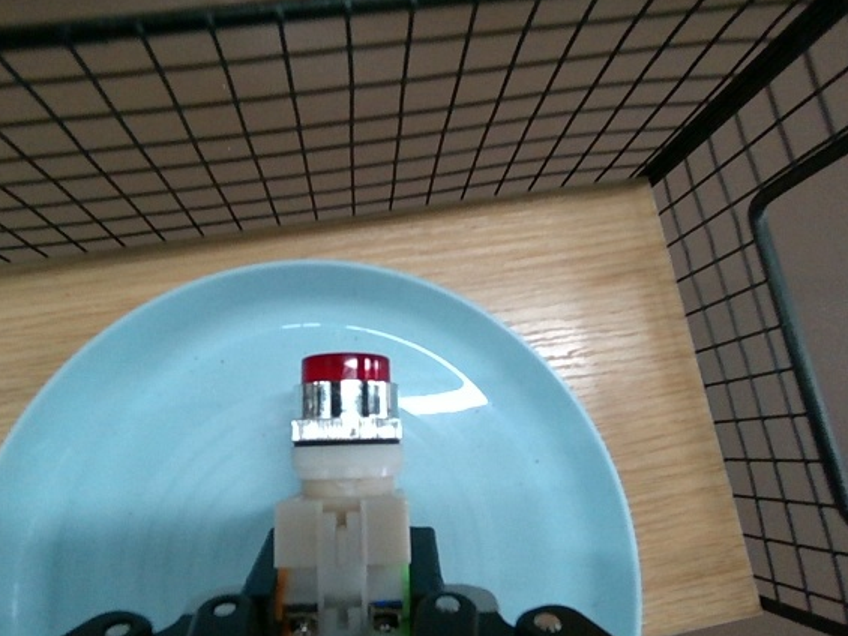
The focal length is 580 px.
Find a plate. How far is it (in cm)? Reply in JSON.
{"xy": [132, 489], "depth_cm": 17.5}
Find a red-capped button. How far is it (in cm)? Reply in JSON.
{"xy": [321, 366], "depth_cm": 13.8}
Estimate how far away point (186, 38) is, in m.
0.119
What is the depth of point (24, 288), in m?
0.188
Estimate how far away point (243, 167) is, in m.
0.159
